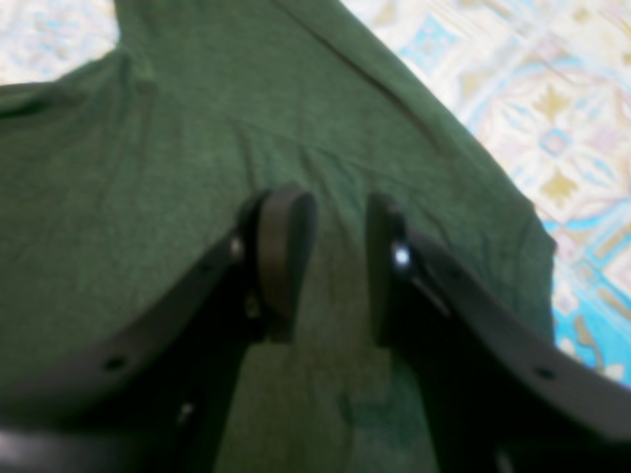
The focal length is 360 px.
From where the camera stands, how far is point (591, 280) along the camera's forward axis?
0.565 ft

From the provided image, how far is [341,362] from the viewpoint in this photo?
0.207 metres

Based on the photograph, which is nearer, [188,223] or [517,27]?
[517,27]

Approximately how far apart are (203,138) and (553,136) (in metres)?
0.214

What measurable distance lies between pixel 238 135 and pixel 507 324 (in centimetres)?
21.6

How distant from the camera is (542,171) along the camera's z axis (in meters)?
0.184

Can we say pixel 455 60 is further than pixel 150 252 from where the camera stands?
No

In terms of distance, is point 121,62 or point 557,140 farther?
point 121,62

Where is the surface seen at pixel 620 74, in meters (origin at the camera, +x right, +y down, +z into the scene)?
(0.155, -0.082, 0.176)

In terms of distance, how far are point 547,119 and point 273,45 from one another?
6.81 inches

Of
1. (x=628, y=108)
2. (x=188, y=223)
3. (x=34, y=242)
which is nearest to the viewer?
(x=628, y=108)

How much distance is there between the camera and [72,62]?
11.86 inches

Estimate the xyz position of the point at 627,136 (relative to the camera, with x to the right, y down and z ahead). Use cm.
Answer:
(15.5, -5.0, 17.3)

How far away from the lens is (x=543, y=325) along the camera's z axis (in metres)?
0.177

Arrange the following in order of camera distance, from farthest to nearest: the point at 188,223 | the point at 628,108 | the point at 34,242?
the point at 34,242 > the point at 188,223 > the point at 628,108

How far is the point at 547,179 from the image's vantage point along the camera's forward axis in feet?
0.599

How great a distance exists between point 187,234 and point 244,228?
171 mm

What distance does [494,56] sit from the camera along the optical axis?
0.643ft

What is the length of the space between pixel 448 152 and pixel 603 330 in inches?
4.60

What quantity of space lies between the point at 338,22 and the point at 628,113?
0.169m

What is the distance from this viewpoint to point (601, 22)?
18.1cm

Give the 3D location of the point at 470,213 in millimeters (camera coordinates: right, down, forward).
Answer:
(84, -13, 193)

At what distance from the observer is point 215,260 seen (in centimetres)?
8.7
